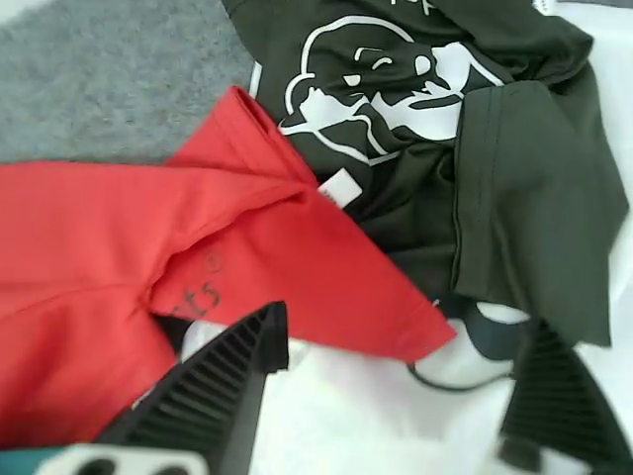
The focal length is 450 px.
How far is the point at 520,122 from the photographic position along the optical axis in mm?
247

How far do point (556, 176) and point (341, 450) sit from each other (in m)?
0.181

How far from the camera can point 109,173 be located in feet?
0.850

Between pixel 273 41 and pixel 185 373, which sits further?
pixel 273 41

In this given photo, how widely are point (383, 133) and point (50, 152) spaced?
19.8cm

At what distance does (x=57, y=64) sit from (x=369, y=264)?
230 mm

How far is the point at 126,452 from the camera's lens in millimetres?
74

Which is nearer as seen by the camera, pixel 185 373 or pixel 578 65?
pixel 185 373

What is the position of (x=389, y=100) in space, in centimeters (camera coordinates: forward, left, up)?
(25.2, -4.2, 7.8)

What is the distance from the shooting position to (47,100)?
0.903ft

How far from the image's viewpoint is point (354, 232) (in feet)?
0.765

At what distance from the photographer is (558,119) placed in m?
0.245

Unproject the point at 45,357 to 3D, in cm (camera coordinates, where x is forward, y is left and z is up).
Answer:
(23.8, 14.3, -6.3)

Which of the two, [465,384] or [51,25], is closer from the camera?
[465,384]

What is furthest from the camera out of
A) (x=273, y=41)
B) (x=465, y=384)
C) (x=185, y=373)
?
(x=273, y=41)

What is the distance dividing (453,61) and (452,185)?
72 millimetres

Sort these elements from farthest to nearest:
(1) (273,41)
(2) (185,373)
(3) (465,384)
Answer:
1. (1) (273,41)
2. (3) (465,384)
3. (2) (185,373)

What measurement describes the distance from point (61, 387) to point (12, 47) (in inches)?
8.53

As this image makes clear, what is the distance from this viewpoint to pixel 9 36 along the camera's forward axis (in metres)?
0.289

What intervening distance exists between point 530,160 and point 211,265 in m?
0.181

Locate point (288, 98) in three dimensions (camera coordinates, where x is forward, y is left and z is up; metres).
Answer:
(0.258, 0.015, 0.081)

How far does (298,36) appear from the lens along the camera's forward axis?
10.43 inches

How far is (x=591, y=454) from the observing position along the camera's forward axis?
76 millimetres
